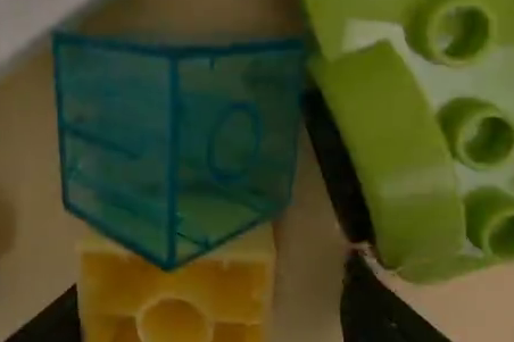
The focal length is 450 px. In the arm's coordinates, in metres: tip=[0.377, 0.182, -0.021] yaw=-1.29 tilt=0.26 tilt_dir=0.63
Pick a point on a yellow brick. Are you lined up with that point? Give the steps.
Yellow brick: pixel (176, 332)
Going straight down, the gripper lands at: (224, 293)
Gap right in the picture ≈ -0.007 m
Gap up in the picture ≈ 0.006 m (as if seen from straight overhead; perspective puts the point's pixel below the landing spot)
Picture right, in the arm's axes = (cos(yaw), sin(yaw)) = (cos(-1.29), sin(-1.29)) = (0.277, -0.961)
Picture up, in the arm's axes = (-sin(yaw), cos(yaw)) = (0.961, 0.277)
Move = gap right × picture right + gap up × picture up = -0.007 × (0.277, -0.961) + 0.006 × (0.961, 0.277) = (0.004, 0.008) m
Goal = tip + move = (0.377, 0.182) + (0.004, 0.008) = (0.381, 0.190) m
Length of the move = √(0.004² + 0.008²) = 0.009 m
Lined up (within 0.02 m)? 0.009 < 0.02, so yes
